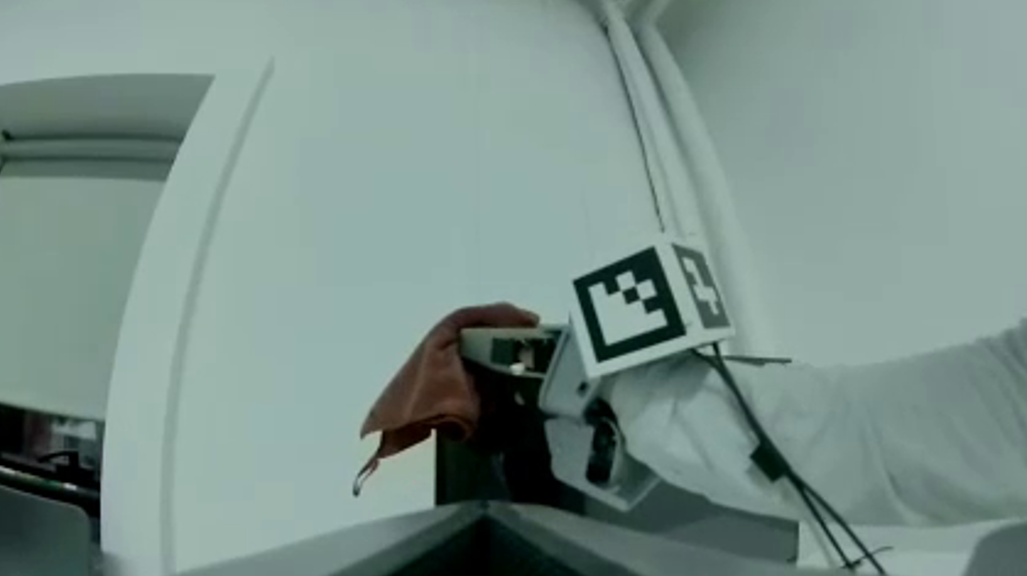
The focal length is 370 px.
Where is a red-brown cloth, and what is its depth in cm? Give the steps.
Position in the image: (432, 395)
Endpoints: (399, 373), (476, 424)
Size in pixels = sqrt((476 - 399)^2 + (424 - 373)^2) = 92 px
Real size ≈ 8.0 cm
Depth = focal length * real size / size in pixels = 370 * 8.0 / 92 = 32.2 cm
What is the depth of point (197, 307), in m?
0.479
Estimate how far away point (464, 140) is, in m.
0.756
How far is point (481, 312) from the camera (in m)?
0.313
